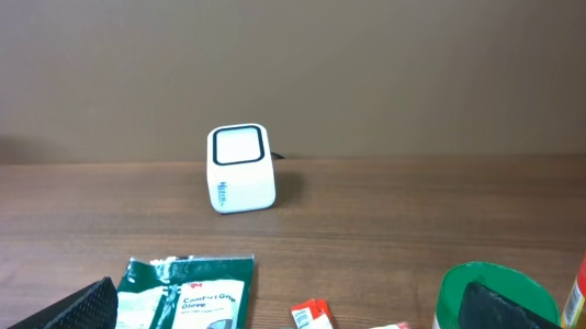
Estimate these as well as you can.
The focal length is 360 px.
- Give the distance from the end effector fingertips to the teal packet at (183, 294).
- 27.9 centimetres
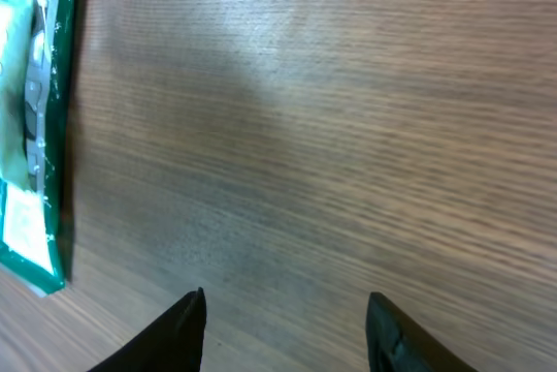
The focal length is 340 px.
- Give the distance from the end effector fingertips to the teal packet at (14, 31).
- 22.9 centimetres
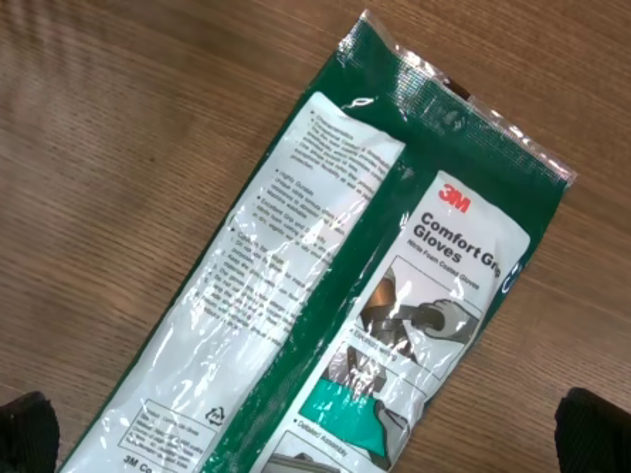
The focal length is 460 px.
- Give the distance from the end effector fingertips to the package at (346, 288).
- 12.4 centimetres
